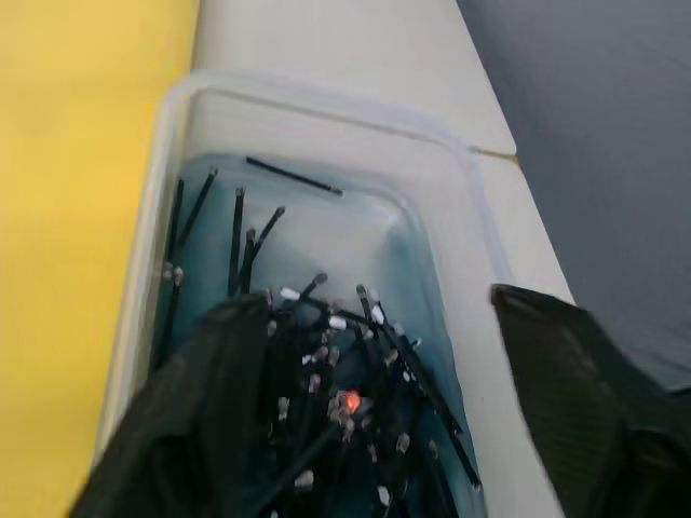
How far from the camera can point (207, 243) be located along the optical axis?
0.188m

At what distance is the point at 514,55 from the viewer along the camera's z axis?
1.509ft

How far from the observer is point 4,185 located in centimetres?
16.8

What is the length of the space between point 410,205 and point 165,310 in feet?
0.482

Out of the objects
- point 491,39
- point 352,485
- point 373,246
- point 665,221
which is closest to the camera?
point 352,485

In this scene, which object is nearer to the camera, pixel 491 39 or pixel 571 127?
pixel 571 127

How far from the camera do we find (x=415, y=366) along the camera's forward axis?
19.7cm

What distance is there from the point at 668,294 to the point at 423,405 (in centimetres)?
27.5

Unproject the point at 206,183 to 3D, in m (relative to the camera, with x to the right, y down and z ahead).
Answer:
(-0.066, -0.033, 0.198)

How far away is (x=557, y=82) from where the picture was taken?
16.01 inches

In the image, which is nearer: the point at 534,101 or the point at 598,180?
the point at 598,180

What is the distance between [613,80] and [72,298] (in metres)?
0.422

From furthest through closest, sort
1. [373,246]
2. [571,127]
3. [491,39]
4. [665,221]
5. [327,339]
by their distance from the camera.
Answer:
[491,39]
[571,127]
[665,221]
[373,246]
[327,339]

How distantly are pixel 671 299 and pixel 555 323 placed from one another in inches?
13.66

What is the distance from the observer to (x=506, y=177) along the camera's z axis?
338 millimetres

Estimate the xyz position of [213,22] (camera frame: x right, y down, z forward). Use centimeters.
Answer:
(-9.2, -16.1, 28.9)

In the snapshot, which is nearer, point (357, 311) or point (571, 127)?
point (357, 311)

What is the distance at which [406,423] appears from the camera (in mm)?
181

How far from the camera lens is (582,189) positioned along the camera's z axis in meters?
0.384

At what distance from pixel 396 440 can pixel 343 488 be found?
0.030m

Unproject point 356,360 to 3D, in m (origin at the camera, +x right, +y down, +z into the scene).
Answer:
(0.005, 0.047, 0.188)

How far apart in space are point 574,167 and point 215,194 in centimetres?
33.7

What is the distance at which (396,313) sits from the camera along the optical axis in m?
0.211
